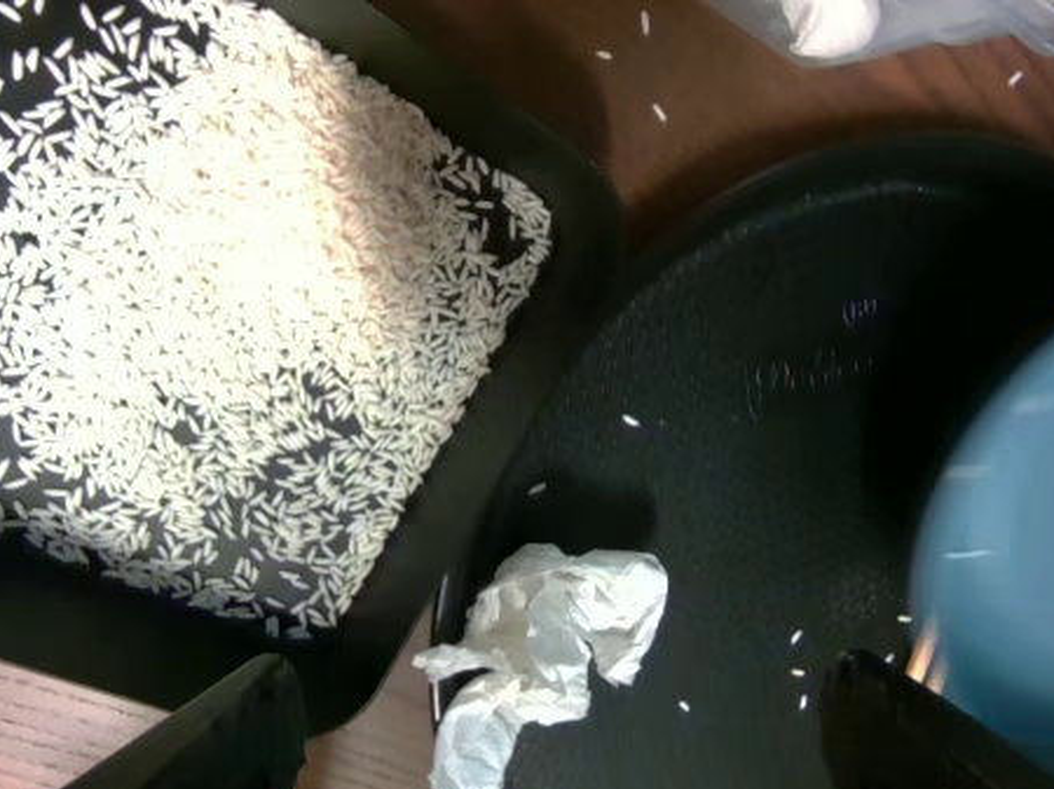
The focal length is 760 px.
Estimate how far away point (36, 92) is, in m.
0.194
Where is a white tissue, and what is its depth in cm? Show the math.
Position in the image: (567, 609)
Endpoints: (438, 732), (646, 555)
Size in pixels = √((646 − 438)² + (732 − 555)²) = 273 px
Actual size ≈ 9.0 cm
Distance from the camera = focal length × actual size ÷ size in pixels = 760 × 9.0 ÷ 273 = 25.1 cm
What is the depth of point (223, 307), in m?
0.220
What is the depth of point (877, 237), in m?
0.278
